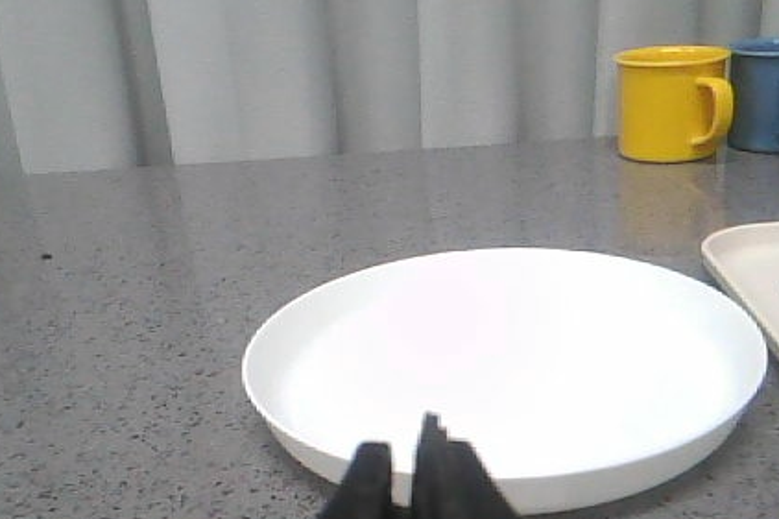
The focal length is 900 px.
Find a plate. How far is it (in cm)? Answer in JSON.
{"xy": [591, 372], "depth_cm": 34.0}
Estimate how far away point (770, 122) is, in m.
0.61
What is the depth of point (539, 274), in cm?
40.8
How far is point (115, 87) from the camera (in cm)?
69.2
